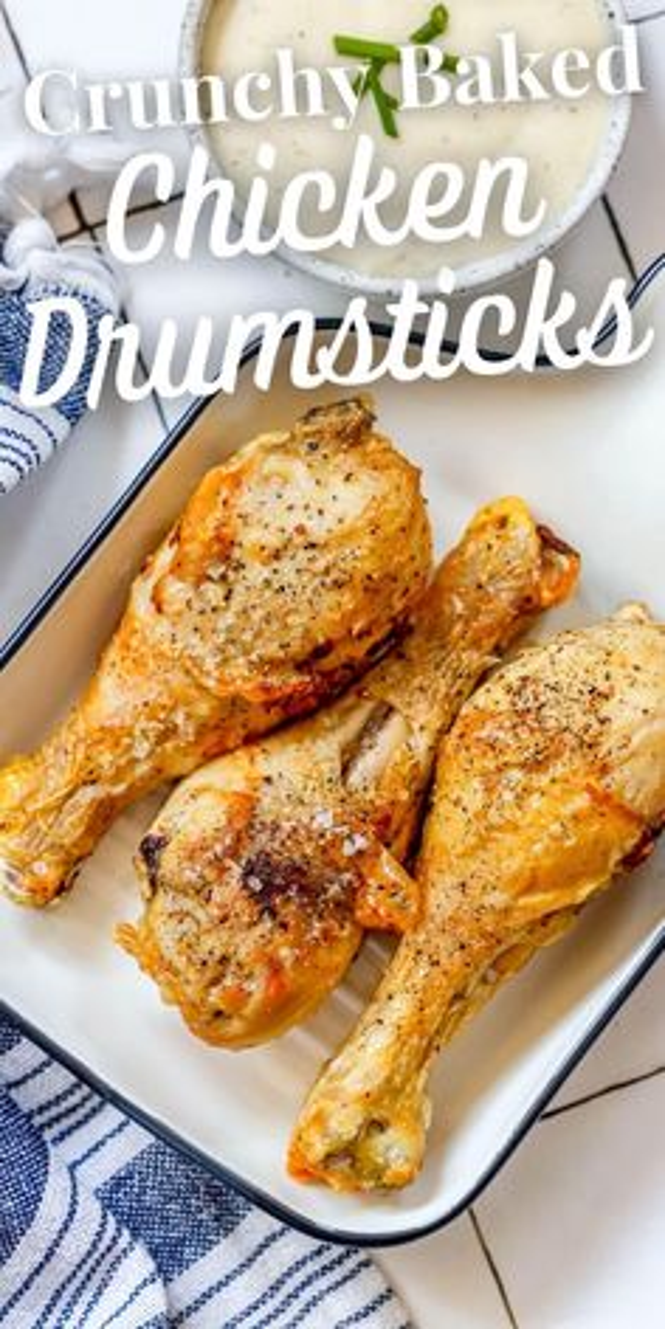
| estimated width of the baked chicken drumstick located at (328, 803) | 0.044 metres |
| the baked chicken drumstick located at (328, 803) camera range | 0.666 metres |
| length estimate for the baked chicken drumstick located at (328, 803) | 0.125 metres |
